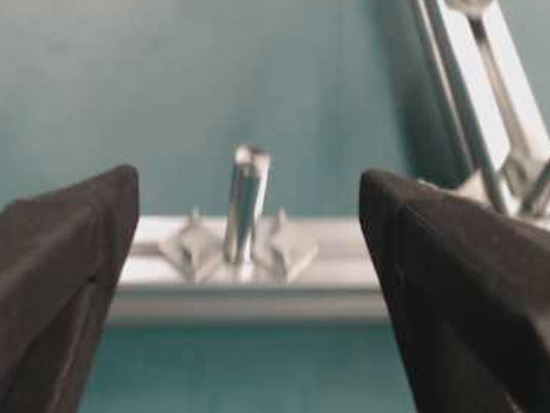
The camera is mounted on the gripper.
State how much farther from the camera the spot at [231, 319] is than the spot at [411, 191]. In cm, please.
22.0 cm.
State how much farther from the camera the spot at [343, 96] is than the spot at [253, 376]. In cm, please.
10.3 cm.
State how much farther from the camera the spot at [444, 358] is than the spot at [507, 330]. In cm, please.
3.9 cm.
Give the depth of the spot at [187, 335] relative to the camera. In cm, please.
36.4 cm.
